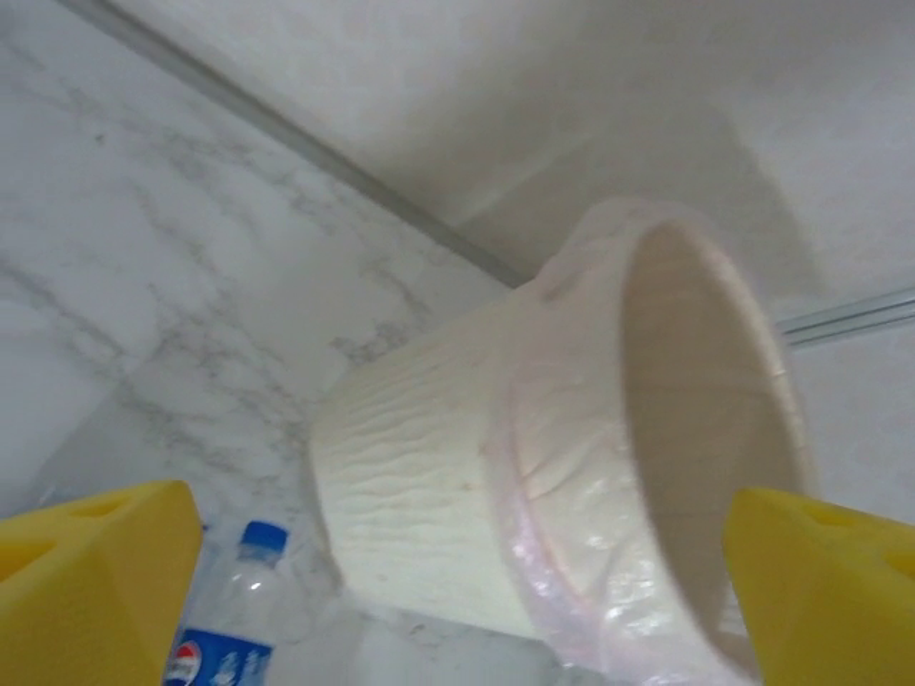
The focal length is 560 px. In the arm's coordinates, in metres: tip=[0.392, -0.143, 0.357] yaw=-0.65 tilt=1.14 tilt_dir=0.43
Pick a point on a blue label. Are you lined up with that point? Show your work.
Blue label: pixel (208, 658)
Where the gripper would land, going straight down: (36, 554)
Gap right in the image ≈ 0.088 m
Gap up in the image ≈ -0.054 m
Image right, in the arm's axes = (cos(yaw), sin(yaw)) = (cos(-0.65), sin(-0.65)) = (0.796, -0.605)
Image up, in the arm's axes = (-sin(yaw), cos(yaw)) = (0.605, 0.796)
Move = gap right × image right + gap up × image up = 0.088 × (0.796, -0.605) + (-0.054) × (0.605, 0.796) = (0.037, -0.096) m
Target = tip + move = (0.392, -0.143) + (0.037, -0.096) = (0.429, -0.239) m
Length of the move = √(0.037² + (-0.096)²) = 0.103 m
Lined up (within 0.02 m)? 0.103 ≥ 0.02, so no
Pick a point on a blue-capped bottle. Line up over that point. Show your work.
Blue-capped bottle: pixel (230, 636)
Where the gripper would land, going straight down: (36, 554)
Gap right in the image ≈ 0.098 m
Gap up in the image ≈ -0.043 m
Image right, in the arm's axes = (cos(yaw), sin(yaw)) = (cos(-0.65), sin(-0.65)) = (0.796, -0.605)
Image up, in the arm's axes = (-sin(yaw), cos(yaw)) = (0.605, 0.796)
Move = gap right × image right + gap up × image up = 0.098 × (0.796, -0.605) + (-0.043) × (0.605, 0.796) = (0.052, -0.094) m
Target = tip + move = (0.392, -0.143) + (0.052, -0.094) = (0.444, -0.237) m
Length of the move = √(0.052² + (-0.094)²) = 0.107 m
Already lined up (within 0.02 m)? 0.107 ≥ 0.02, so no
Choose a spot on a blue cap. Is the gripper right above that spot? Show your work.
Blue cap: pixel (262, 535)
Where the gripper would land, going straight down: (36, 554)
Gap right in the image ≈ 0.116 m
Gap up in the image ≈ 0.017 m
Image right, in the arm's axes = (cos(yaw), sin(yaw)) = (cos(-0.65), sin(-0.65)) = (0.796, -0.605)
Image up, in the arm's axes = (-sin(yaw), cos(yaw)) = (0.605, 0.796)
Move = gap right × image right + gap up × image up = 0.116 × (0.796, -0.605) + 0.017 × (0.605, 0.796) = (0.103, -0.057) m
Target = tip + move = (0.392, -0.143) + (0.103, -0.057) = (0.495, -0.200) m
Length of the move = √(0.103² + (-0.057)²) = 0.118 m
Lined up (within 0.02 m)? 0.118 ≥ 0.02, so no
